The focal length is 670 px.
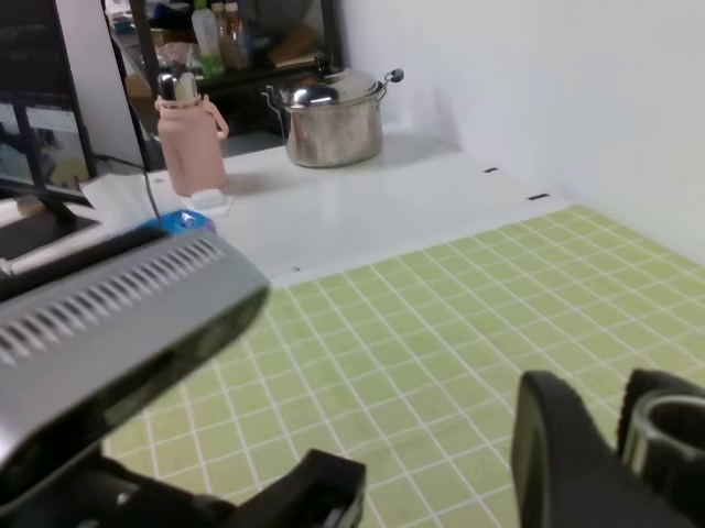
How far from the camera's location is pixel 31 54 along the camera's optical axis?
0.939 meters

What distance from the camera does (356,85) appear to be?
4.293ft

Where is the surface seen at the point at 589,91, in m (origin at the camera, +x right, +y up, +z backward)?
(0.345, 0.265, -0.936)

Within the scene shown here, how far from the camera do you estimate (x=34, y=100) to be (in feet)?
3.197

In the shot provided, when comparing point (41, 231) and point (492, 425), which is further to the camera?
point (41, 231)

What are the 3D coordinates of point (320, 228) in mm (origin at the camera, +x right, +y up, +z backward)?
(-33, 86, -1061)

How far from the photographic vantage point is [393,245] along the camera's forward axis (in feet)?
3.180

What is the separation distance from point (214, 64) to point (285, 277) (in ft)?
3.611

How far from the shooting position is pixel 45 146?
100.6cm

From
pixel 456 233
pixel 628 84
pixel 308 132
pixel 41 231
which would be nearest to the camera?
pixel 628 84

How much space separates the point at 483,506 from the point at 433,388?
0.501 feet

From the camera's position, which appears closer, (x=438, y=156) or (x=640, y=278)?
(x=640, y=278)

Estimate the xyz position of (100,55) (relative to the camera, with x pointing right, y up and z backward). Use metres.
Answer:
(-1.031, 0.976, -2.899)

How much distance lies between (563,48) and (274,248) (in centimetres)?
50.6

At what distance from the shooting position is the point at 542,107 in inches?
41.25

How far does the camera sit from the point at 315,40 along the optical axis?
1.902 m

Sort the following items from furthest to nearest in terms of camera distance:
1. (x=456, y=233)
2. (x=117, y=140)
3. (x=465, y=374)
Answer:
(x=117, y=140)
(x=456, y=233)
(x=465, y=374)

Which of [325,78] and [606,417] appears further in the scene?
[325,78]

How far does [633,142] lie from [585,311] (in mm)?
272

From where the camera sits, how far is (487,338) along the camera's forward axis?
2.381 ft

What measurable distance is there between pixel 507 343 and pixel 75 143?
0.664 metres

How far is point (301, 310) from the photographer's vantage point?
817 mm

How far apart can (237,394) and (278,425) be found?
70 millimetres
